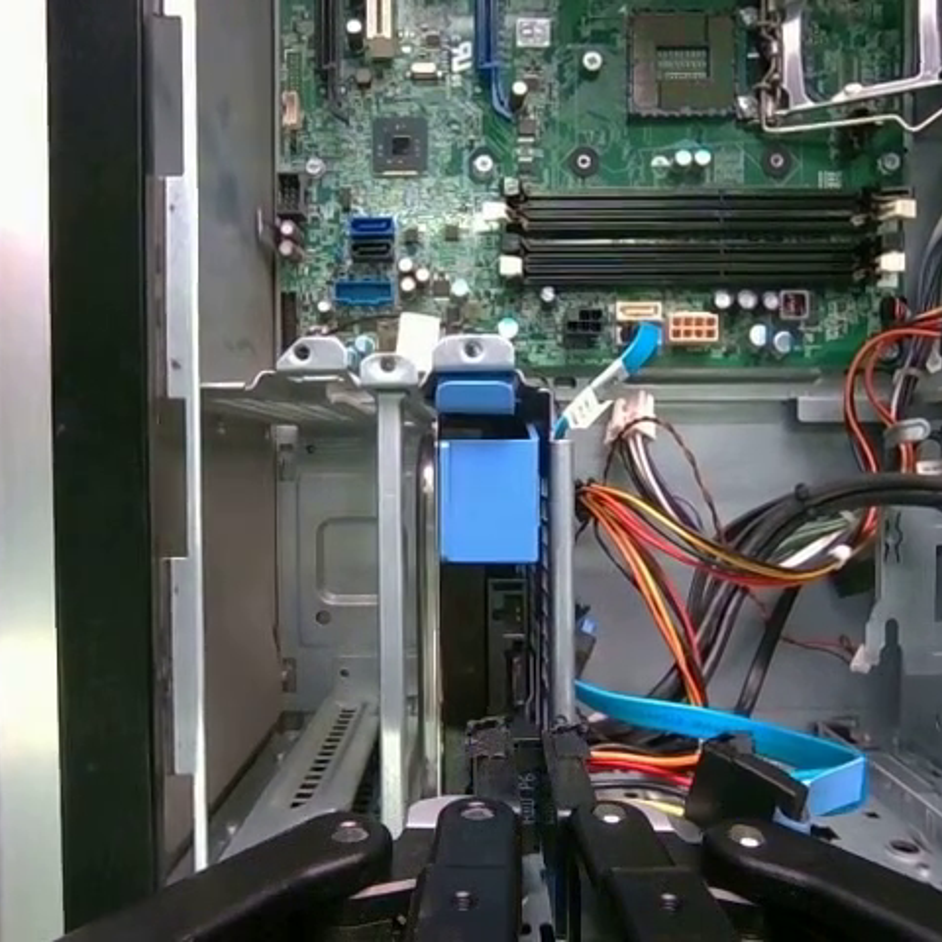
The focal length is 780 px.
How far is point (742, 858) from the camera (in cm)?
9.5
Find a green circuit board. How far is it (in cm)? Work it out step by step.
Pixel: (379, 106)
Edges: (297, 186), (899, 186)
Span in the image = 899 - 297 = 602 px
Real span ~ 23.5 cm
Distance from the camera = focal length * real span / span in the image = 780 * 23.5 / 602 = 30.4 cm
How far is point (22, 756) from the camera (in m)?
0.328
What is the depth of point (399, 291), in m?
0.302
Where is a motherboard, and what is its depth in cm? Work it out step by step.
Pixel: (550, 175)
Edges: (279, 187), (901, 187)
Span in the image = 901 - 279 = 622 px
Real span ~ 23.5 cm
Distance from the camera = focal length * real span / span in the image = 780 * 23.5 / 622 = 29.5 cm
